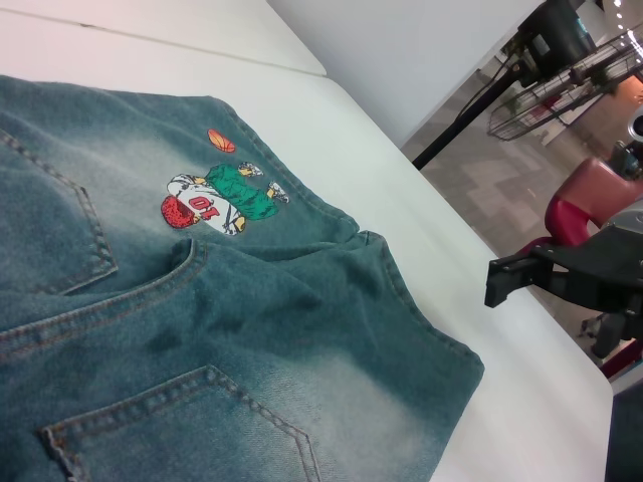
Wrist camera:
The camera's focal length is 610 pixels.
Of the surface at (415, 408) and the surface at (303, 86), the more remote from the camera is the surface at (303, 86).
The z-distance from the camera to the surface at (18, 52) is 42.2 centimetres.
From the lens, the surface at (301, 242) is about 49.7 centimetres away.
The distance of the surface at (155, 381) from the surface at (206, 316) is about 5.0 centimetres.
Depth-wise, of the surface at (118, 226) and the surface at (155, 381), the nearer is the surface at (155, 381).
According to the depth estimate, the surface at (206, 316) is 33.6 centimetres from the camera.
